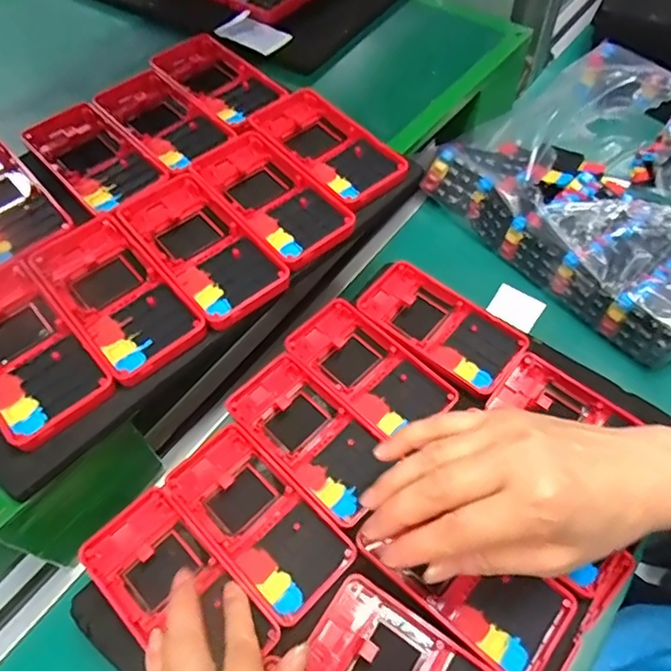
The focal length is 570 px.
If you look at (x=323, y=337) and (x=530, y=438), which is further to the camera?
(x=323, y=337)

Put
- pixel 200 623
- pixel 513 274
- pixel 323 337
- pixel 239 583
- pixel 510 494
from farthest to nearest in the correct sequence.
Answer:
1. pixel 513 274
2. pixel 323 337
3. pixel 239 583
4. pixel 200 623
5. pixel 510 494

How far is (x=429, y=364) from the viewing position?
1.360 ft

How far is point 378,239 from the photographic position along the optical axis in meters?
0.562

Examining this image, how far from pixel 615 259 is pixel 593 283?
30 millimetres

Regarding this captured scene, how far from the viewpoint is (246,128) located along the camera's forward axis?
442 millimetres

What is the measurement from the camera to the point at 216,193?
408 mm

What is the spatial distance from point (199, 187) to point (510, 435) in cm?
27.2

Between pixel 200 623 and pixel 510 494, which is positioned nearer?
pixel 510 494

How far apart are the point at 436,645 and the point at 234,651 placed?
11.2cm

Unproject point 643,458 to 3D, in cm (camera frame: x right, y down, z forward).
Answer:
(15.1, 6.1, 28.2)

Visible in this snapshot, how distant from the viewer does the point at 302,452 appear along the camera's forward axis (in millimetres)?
386

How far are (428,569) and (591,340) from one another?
287mm

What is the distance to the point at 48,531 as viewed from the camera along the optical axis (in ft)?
1.124

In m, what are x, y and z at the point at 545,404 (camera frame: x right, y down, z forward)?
(0.142, 0.047, 0.388)

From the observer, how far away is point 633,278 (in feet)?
1.508

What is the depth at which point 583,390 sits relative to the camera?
1.313 ft

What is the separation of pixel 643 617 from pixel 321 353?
1.101ft

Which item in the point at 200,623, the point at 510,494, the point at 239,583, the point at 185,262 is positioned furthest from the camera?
the point at 185,262

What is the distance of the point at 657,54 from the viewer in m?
0.642

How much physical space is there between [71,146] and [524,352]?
379 millimetres

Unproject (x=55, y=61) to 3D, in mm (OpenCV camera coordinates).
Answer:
(-280, -274, 575)

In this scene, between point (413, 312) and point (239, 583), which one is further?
point (413, 312)
